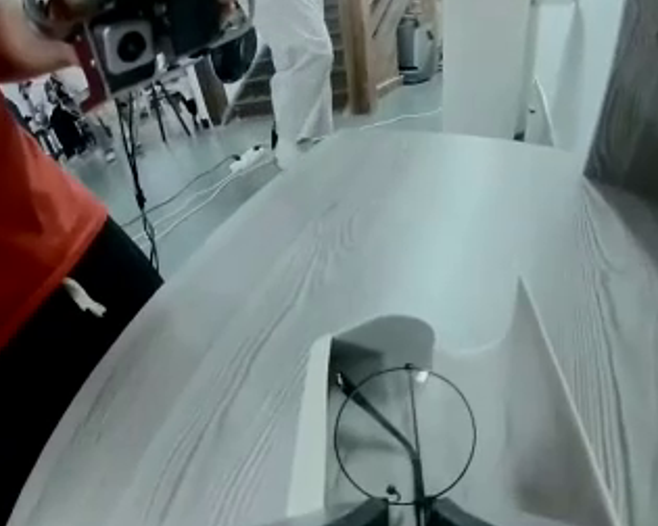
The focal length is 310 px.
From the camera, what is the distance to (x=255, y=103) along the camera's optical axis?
297.4 cm

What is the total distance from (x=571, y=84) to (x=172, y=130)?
342.5 cm

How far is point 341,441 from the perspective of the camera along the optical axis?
0.12m

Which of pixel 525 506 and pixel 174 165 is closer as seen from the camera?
pixel 525 506

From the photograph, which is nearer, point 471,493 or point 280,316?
point 471,493

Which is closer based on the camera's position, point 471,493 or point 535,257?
point 471,493

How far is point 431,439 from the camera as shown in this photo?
0.372 feet

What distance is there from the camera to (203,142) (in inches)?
107.40

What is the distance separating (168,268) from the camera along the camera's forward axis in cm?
131.8

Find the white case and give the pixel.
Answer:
(316,433)

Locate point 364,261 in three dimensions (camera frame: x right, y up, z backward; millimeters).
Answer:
(24, 1, -217)

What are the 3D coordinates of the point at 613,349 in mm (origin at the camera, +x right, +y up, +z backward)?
(149, -38, -120)

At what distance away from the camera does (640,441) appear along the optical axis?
80mm

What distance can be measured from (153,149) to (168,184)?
136.8 cm

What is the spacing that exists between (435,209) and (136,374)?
248mm

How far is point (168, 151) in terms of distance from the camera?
2876mm

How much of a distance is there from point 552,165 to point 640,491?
0.33 meters

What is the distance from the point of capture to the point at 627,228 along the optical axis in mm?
194
